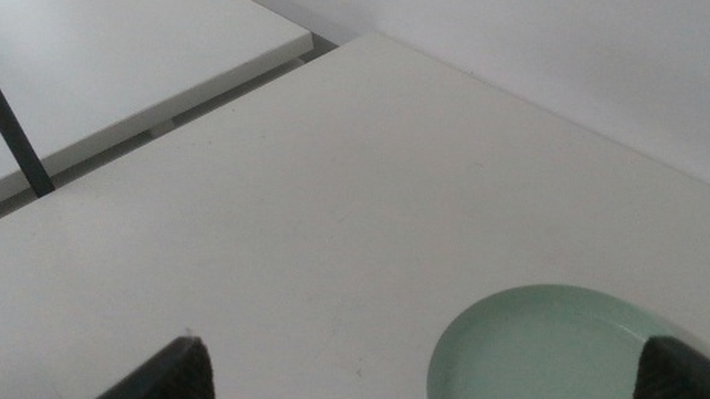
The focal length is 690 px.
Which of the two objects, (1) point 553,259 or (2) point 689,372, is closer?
(2) point 689,372

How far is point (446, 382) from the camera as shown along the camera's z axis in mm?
477

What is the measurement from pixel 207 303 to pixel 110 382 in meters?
0.092

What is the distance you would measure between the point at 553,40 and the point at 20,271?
53.2cm

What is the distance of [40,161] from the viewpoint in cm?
72.8

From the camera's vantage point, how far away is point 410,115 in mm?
738

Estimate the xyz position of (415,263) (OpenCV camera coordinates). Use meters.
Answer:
(0.051, 0.054, 0.576)

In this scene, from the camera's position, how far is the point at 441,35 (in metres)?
0.793

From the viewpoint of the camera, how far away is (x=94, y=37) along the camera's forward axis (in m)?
0.925

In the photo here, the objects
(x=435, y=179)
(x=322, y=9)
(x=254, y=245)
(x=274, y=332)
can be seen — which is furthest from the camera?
(x=322, y=9)

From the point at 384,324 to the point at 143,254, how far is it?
227 mm

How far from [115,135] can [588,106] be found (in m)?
0.504

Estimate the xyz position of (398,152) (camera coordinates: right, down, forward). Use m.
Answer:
(0.044, -0.047, 0.690)

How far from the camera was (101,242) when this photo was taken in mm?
627

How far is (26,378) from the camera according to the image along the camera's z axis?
0.521 metres

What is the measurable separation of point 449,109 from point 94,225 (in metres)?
0.374

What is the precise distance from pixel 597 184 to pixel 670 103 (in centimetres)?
9.4

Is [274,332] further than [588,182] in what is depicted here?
No

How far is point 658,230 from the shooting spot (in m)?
0.583

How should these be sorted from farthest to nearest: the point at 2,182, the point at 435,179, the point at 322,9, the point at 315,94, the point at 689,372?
1. the point at 322,9
2. the point at 315,94
3. the point at 2,182
4. the point at 435,179
5. the point at 689,372

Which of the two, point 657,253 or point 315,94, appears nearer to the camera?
point 657,253

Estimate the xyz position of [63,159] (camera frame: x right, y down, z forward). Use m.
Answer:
(-0.307, -0.042, 0.744)

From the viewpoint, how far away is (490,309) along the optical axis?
0.518 metres
